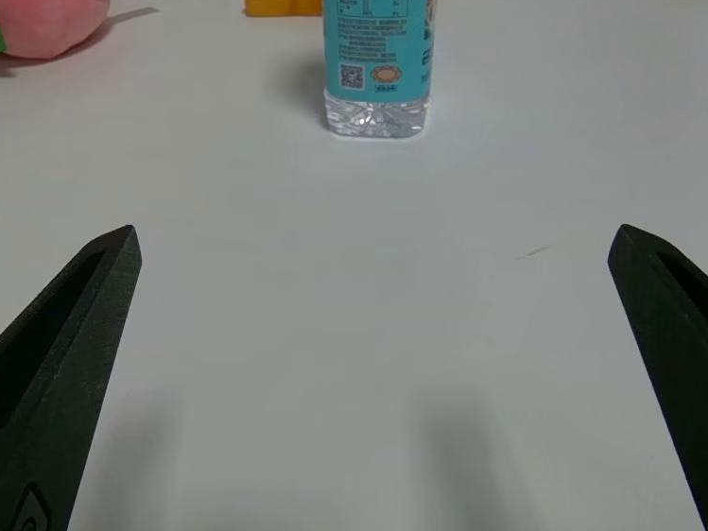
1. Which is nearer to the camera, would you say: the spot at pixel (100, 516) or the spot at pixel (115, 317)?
spot at pixel (115, 317)
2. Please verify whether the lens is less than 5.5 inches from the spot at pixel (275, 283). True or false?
false
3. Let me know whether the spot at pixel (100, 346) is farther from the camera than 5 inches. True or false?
false
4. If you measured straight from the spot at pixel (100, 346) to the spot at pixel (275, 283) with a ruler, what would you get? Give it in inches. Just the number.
6.2
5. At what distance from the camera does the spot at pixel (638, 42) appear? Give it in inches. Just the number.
17.1
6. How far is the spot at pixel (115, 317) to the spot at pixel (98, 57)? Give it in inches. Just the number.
15.2
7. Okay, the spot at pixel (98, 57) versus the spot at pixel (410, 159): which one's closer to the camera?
spot at pixel (410, 159)
